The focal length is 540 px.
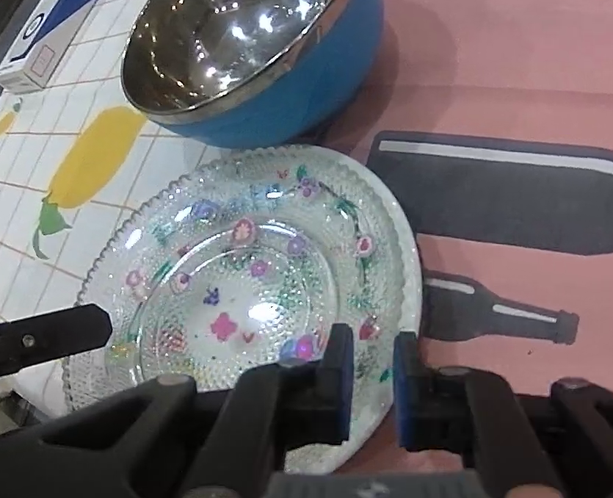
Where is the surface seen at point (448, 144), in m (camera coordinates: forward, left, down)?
(0.219, -0.058, -0.043)

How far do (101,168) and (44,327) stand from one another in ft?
0.606

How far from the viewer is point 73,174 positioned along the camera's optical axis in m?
0.366

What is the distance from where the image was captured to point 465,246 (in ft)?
0.654

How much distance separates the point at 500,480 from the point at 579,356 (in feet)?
0.404

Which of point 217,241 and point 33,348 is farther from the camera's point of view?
point 217,241

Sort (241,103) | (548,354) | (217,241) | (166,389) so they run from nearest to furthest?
(166,389) < (548,354) < (241,103) < (217,241)

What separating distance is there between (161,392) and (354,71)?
6.44 inches

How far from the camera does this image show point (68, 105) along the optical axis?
1.357ft

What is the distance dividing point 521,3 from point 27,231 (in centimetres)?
35.8

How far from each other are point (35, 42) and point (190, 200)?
1.131ft

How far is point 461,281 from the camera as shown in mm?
196

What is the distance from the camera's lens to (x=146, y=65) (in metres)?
0.247

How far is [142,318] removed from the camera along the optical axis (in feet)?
0.723

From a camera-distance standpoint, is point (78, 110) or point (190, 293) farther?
point (78, 110)

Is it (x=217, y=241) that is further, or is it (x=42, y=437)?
(x=217, y=241)

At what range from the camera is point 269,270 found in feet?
0.672

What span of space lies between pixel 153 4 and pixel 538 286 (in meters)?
0.224

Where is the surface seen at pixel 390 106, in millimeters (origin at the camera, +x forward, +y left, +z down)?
(242, -37, -64)

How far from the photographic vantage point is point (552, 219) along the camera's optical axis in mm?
185

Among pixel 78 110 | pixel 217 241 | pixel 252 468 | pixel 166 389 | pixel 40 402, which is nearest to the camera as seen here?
pixel 252 468

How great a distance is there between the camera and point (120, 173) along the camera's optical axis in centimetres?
33.3

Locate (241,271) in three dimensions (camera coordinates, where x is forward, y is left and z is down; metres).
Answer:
(0.211, 0.025, 0.009)
